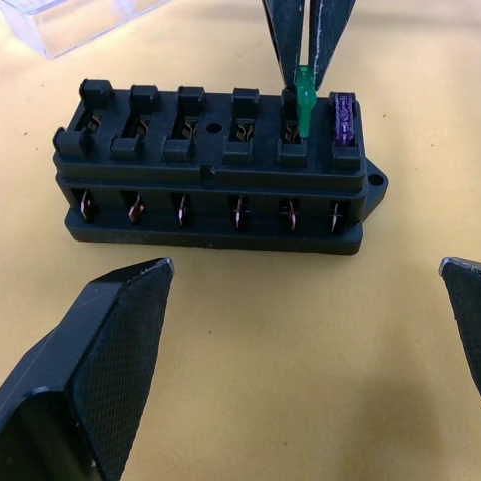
**For someone behind the camera facing the same way, is the purple fuse on their left-hand side?**
No

**Would turning the camera left reduce the error in centring the purple fuse?**
No

